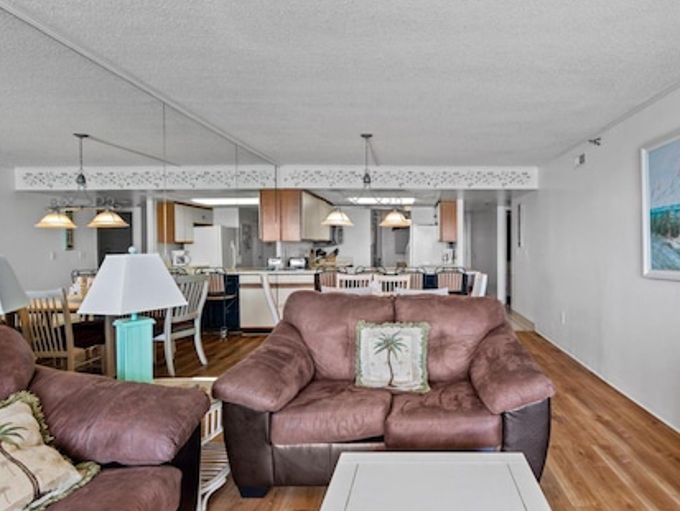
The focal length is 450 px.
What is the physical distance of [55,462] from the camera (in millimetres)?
1714

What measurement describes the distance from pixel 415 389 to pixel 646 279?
2001 mm

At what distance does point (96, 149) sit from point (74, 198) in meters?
1.05

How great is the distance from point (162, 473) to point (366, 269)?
479 centimetres

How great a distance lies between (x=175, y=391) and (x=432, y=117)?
284 cm

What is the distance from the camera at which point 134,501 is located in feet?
5.28

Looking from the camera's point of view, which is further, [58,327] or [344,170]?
[344,170]

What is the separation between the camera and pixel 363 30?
2.21m

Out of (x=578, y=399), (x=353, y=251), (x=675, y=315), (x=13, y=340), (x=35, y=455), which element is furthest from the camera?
(x=353, y=251)

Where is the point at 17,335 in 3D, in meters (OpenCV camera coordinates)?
(-1.32, 0.33, 2.15)

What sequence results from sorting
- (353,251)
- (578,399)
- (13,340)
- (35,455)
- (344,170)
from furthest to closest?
(353,251), (344,170), (578,399), (13,340), (35,455)

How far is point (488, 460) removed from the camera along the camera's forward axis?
1721 mm

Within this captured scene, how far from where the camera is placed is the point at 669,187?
8.90 ft

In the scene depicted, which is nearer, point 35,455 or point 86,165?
point 35,455

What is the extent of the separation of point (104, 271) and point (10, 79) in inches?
60.4

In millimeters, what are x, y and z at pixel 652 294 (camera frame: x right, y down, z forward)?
(2292, 285, 2959)

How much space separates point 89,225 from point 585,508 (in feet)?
10.1

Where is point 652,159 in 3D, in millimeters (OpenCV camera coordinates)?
(2279, -700, 2904)

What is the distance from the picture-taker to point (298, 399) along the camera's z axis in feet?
8.02

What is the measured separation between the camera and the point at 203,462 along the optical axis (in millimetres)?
2586

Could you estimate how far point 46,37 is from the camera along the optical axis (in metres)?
2.56

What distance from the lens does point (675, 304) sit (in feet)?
8.79

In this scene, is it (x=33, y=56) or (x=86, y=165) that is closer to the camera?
(x=33, y=56)
